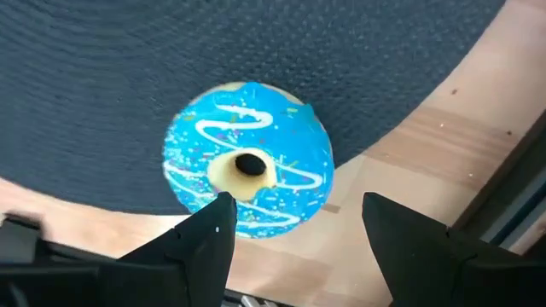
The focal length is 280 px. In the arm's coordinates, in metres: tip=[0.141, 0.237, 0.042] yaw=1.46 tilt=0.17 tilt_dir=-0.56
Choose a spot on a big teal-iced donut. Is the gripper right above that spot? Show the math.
Big teal-iced donut: at (247, 170)
Spot straight below the gripper: (300, 179)
Error right in the picture ≈ -0.026 m
Error up in the picture ≈ -0.006 m (measured parallel to the ground, though from here the point appears above the landing spot)
Picture right, in the arm's axes = (cos(yaw), sin(yaw)) = (cos(1.46), sin(1.46)) = (0.111, 0.994)
Picture up, in the arm's axes = (-sin(yaw), cos(yaw)) = (-0.994, 0.111)
Move = error right · picture right + error up · picture up = -0.026 · (0.111, 0.994) + (-0.006) · (-0.994, 0.111) = (0.003, -0.027) m
New position = tip + move = (0.141, 0.237) + (0.003, -0.027) = (0.144, 0.210) m
Distance to move = √(0.003² + (-0.027)²) = 0.027 m
Lined up (within 0.02 m)? 0.027 ≥ 0.02, so no
